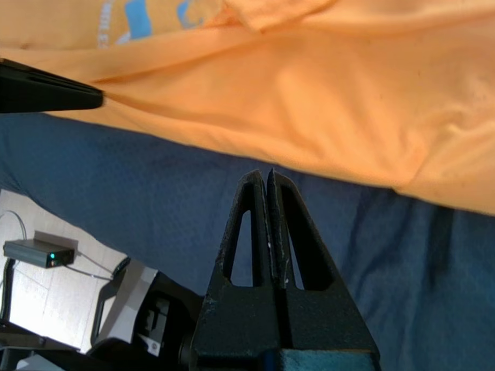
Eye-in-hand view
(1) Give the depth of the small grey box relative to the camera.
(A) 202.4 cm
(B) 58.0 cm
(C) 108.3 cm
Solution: (C) 108.3 cm
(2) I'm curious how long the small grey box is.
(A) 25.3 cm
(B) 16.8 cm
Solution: (A) 25.3 cm
